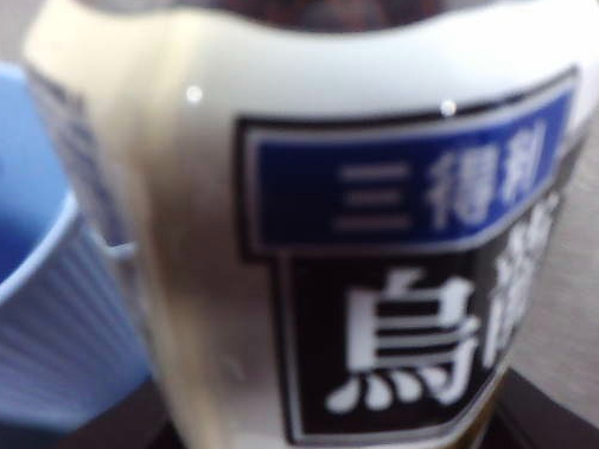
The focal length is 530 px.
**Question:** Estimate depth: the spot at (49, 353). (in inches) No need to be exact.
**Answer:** 5

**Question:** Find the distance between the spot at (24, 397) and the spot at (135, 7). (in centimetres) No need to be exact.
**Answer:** 12

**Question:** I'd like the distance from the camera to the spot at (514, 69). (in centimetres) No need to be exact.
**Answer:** 7

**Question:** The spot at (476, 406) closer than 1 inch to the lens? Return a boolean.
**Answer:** false

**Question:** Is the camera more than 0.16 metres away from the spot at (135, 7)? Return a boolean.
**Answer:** false

